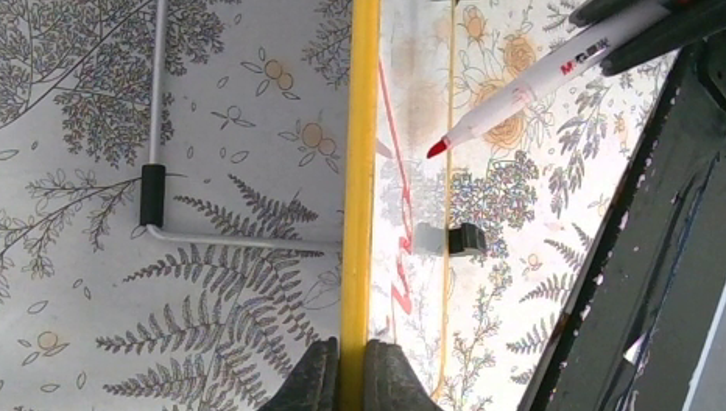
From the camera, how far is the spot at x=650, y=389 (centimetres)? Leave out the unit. 45.1
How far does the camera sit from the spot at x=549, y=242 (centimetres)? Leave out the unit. 42.2
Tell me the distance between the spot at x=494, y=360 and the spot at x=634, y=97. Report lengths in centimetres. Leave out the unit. 22.3
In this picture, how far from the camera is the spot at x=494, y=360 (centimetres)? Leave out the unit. 38.8
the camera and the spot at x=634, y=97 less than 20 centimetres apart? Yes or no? No
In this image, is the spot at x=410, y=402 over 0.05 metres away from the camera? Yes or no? Yes
